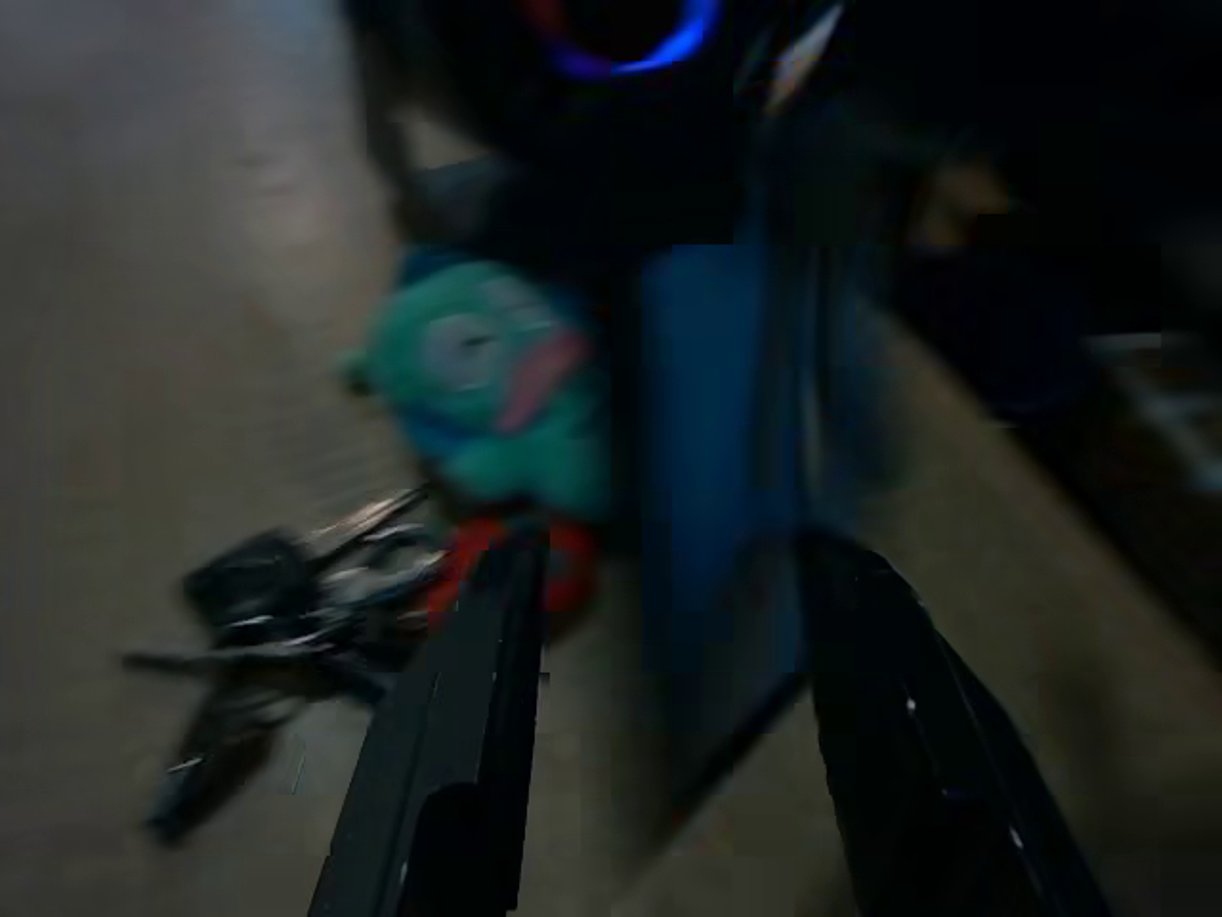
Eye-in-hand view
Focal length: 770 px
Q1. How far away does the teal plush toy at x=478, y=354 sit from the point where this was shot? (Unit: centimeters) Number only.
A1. 23.6

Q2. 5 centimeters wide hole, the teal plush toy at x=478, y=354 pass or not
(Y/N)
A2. N

